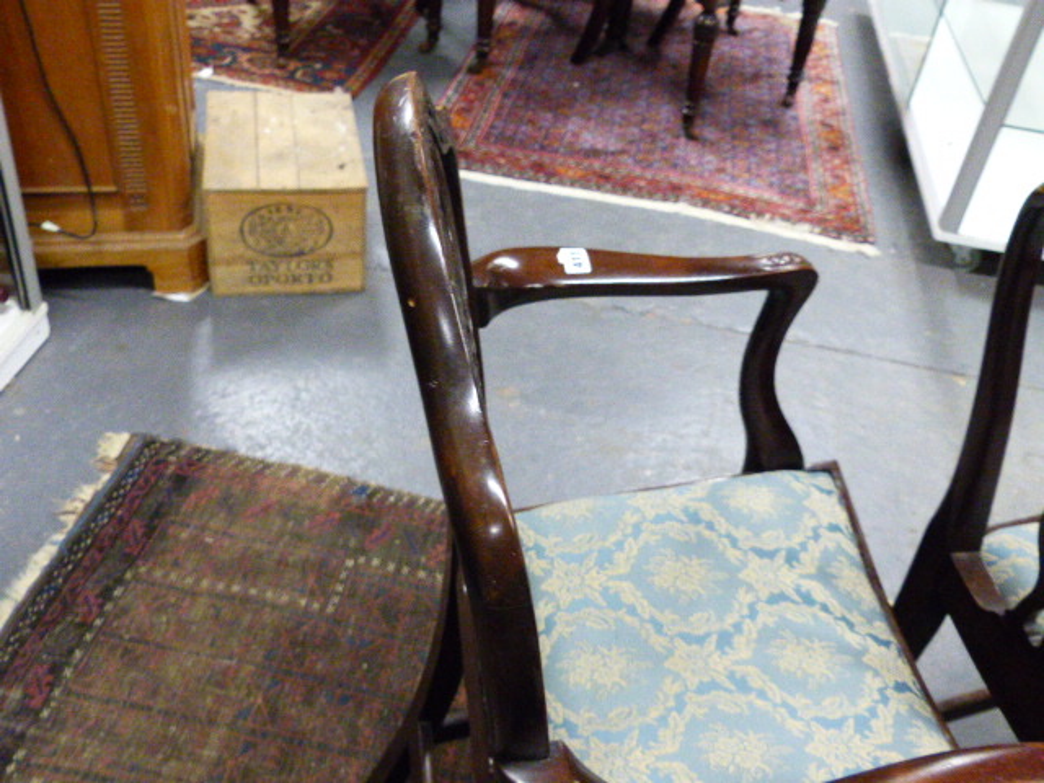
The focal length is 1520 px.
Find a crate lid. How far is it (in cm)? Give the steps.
Pixel: (281, 142)
Edges: (206, 137), (359, 145)
Span in the image = √((359 − 206)² + (145 − 137)²) = 153 px
True span ≈ 30.0 cm
Depth = focal length × true span / span in the image = 1520 × 30.0 / 153 = 298.0 cm
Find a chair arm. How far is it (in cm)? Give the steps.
Pixel: (625, 274)
Edges: (472, 281), (814, 271)
Span in the image = √((814 − 472)² + (281 − 271)²) = 342 px
True span ≈ 42.9 cm
Depth = focal length × true span / span in the image = 1520 × 42.9 / 342 = 190.7 cm
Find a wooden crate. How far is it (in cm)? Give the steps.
Pixel: (283, 193)
Edges: (273, 93), (294, 292)
Span in the image = √((294 − 273)² + (292 − 93)²) = 200 px
True span ≈ 38.7 cm
Depth = focal length × true span / span in the image = 1520 × 38.7 / 200 = 294.1 cm
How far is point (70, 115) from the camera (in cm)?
272.0
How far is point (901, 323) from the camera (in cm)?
318.7
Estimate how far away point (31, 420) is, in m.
2.625
